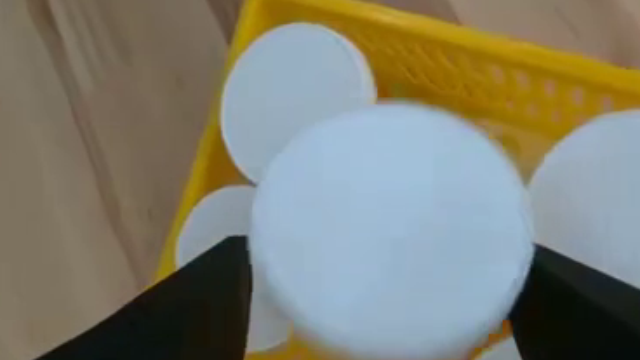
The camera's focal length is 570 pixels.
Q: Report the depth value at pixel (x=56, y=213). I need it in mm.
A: 296 millimetres
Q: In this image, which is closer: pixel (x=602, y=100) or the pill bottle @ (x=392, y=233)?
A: the pill bottle @ (x=392, y=233)
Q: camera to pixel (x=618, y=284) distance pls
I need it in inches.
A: 3.2 inches
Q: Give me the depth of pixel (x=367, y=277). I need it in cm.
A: 8.7 centimetres
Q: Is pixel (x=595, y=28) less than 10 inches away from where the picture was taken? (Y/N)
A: Y
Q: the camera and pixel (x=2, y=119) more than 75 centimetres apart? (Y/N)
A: N
